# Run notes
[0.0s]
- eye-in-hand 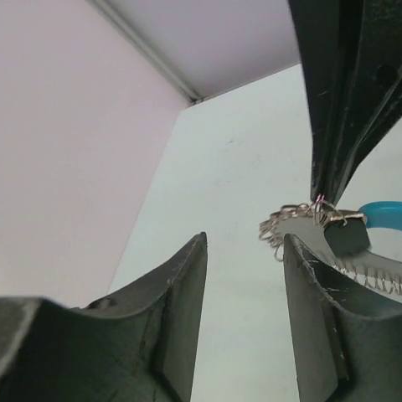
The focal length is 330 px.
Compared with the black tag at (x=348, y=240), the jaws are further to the left in the image.
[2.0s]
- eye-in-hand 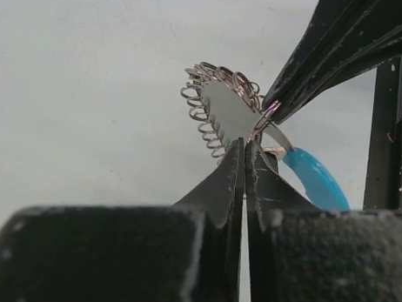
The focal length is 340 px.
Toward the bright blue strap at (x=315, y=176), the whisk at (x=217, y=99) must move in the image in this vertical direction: down.
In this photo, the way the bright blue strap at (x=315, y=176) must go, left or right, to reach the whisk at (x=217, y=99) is left.
